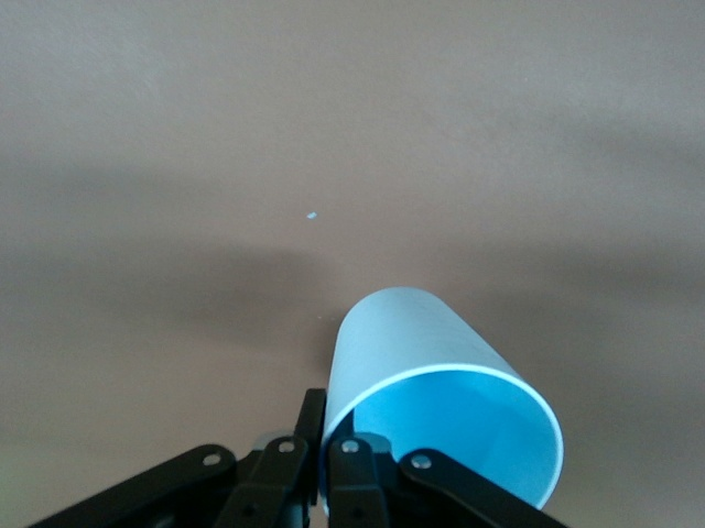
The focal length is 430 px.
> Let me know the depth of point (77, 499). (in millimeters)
About 412 mm from the camera.
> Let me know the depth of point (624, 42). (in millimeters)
About 319 mm from the camera.
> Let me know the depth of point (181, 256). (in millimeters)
About 352 mm from the camera.
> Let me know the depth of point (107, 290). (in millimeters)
About 358 mm from the camera.
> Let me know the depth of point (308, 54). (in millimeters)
About 315 mm from the camera.
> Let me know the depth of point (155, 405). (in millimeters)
About 389 mm from the camera.
